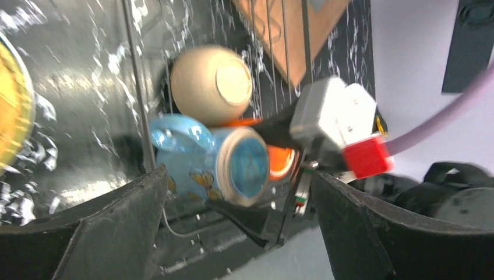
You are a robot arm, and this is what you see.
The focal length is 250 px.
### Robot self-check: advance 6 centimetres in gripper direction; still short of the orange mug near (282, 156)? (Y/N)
Y

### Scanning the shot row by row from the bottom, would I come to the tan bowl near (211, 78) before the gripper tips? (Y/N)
N.

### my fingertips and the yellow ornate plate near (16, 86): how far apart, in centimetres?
I'd put it at 23.5 centimetres.

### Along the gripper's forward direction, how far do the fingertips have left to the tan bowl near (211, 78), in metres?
Roughly 0.169 metres ahead of the tips.

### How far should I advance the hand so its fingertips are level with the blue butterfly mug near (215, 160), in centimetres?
The blue butterfly mug near (215, 160): 5.7 centimetres.

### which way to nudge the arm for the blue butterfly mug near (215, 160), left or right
I'm going with left.

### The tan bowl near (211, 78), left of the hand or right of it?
The tan bowl near (211, 78)? left.

